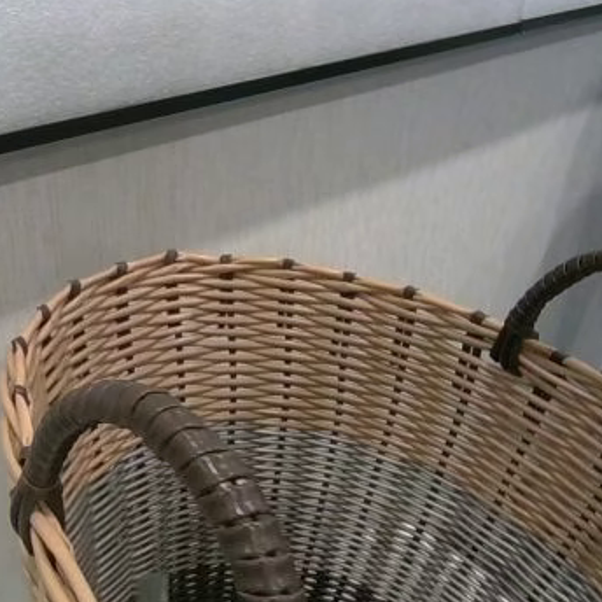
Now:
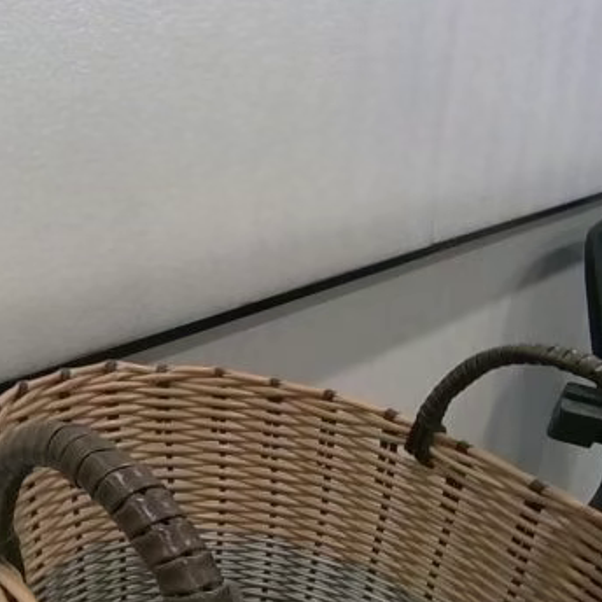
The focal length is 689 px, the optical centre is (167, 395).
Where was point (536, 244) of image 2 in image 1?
out of view
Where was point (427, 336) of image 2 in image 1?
[496, 144]
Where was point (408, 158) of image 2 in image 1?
out of view
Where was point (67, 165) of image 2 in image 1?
out of view
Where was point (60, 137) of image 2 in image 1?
out of view
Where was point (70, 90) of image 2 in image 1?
out of view
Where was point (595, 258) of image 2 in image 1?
out of view
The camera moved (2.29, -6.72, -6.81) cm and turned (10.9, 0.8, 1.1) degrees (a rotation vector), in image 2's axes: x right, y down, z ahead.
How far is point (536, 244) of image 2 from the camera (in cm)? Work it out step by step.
In image 1: out of view, so can't triangulate
Depth ≈ 105.9 cm
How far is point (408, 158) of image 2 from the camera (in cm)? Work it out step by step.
In image 1: out of view, so can't triangulate
Depth ≈ 74.6 cm
